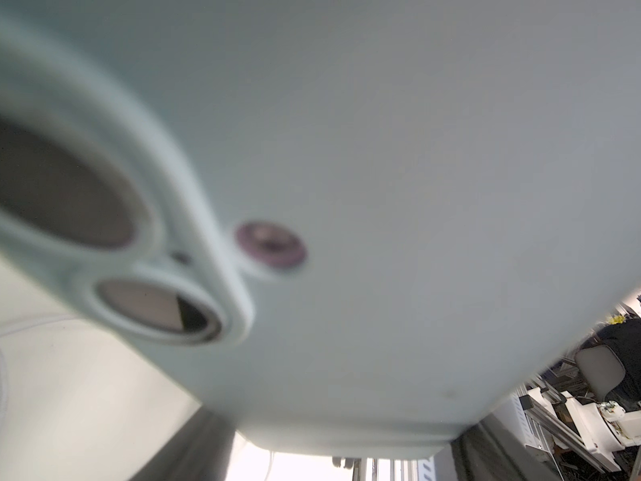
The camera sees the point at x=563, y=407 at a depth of 76.9 centimetres.
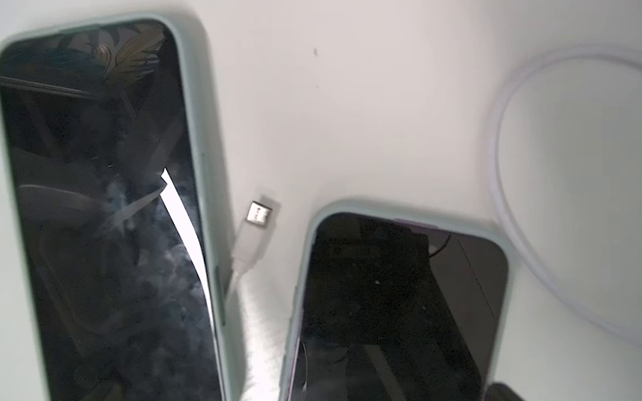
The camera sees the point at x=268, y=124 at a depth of 14.3 centimetres.
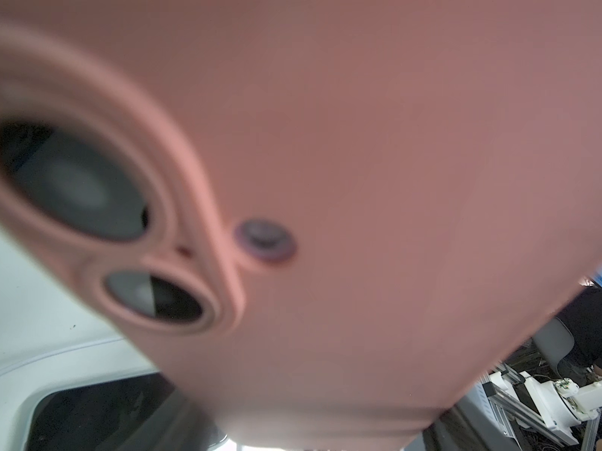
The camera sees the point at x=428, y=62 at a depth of 3.3 centimetres.
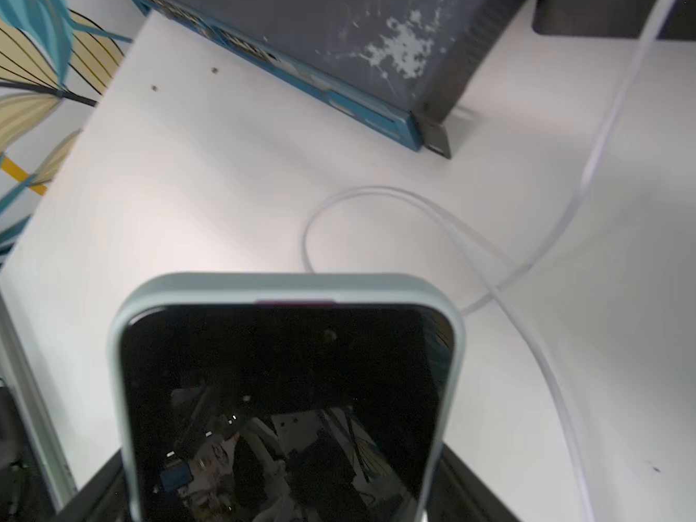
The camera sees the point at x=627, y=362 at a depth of 19.4 centimetres.
